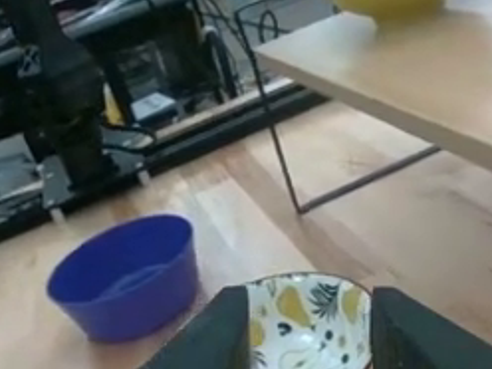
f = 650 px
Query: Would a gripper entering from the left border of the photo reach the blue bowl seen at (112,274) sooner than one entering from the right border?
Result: Yes.
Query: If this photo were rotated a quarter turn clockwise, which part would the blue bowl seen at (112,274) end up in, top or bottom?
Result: Top.
